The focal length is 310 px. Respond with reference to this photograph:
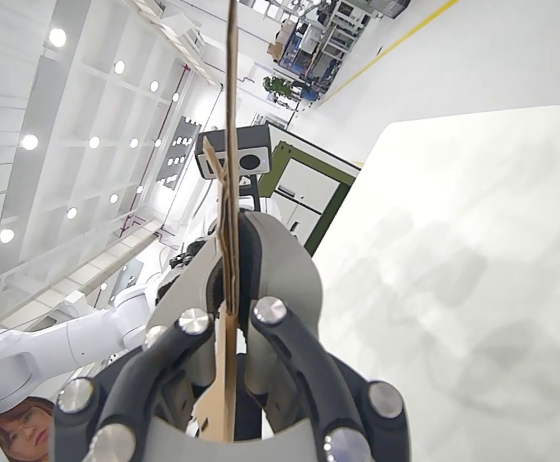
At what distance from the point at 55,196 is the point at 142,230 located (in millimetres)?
2263

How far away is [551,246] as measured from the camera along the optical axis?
22.4 centimetres

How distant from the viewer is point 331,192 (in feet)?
4.137

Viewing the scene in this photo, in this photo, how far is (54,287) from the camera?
18.001 ft

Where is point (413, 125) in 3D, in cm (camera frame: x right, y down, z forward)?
(21.6, -17.3, 52.3)

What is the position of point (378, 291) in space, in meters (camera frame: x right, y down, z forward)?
(0.123, 0.076, 0.408)

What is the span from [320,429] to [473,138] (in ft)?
1.286

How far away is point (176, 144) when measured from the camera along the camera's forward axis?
6.736 metres

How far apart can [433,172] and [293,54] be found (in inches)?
259.38

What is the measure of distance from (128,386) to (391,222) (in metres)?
0.434

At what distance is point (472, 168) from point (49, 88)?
5204 millimetres

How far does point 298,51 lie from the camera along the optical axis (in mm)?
5899

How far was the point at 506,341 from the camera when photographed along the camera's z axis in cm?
22.4

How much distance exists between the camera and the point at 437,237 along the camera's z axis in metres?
0.345

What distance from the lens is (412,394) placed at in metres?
0.283

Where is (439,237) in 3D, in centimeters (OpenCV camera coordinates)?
(16.8, 0.6, 34.1)

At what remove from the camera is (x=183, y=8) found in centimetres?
515.7

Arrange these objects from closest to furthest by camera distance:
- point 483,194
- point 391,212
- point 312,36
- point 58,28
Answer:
point 483,194
point 391,212
point 58,28
point 312,36

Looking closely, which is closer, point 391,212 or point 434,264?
point 434,264

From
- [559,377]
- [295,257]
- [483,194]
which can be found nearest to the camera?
[295,257]

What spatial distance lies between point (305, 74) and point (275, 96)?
0.777 m

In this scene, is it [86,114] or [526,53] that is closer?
[526,53]

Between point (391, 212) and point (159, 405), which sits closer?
point (159, 405)
